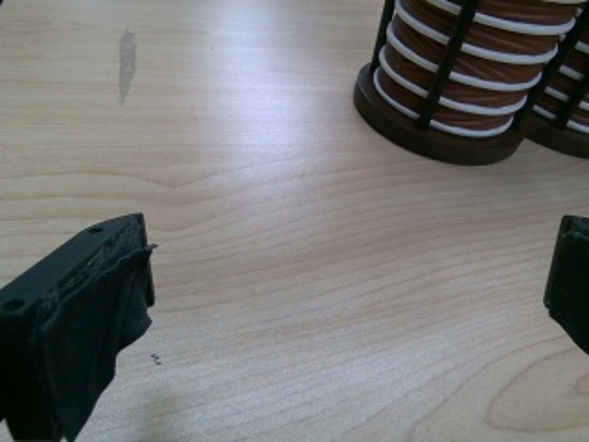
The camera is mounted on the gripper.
Operator: Looking at this photo, is the spot at (426, 120) or the spot at (260, 63) farther from where the picture was taken? Tell me briefly.
Robot: The spot at (260, 63) is the more distant one.
Operator: Looking at this photo, is the spot at (162, 212) or the spot at (505, 98) farther from where the picture was taken? Tell me briefly.
Robot: The spot at (505, 98) is the more distant one.
Operator: Looking at this photo, is the spot at (545, 336) or the spot at (483, 244) farther from where the picture was taken? Tell me briefly.
Robot: The spot at (483, 244) is the more distant one.
Operator: the camera and the spot at (275, 308) more than 300 mm apart? Return a boolean.
Robot: false
Operator: how far is it the spot at (426, 120) to the spot at (483, 244)
(in millimeters) Tell me briefly.
Robot: Somewhere around 73 mm.
